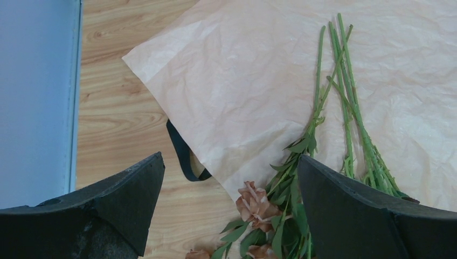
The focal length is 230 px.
Q: Looking down the gripper's axis, how far ahead of the tips is the paper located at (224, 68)? Give it in inches.
A: 9.5 in
Q: left/right distance from the fingertips to the paper
Give it in inches.
A: 0.5 in to the left
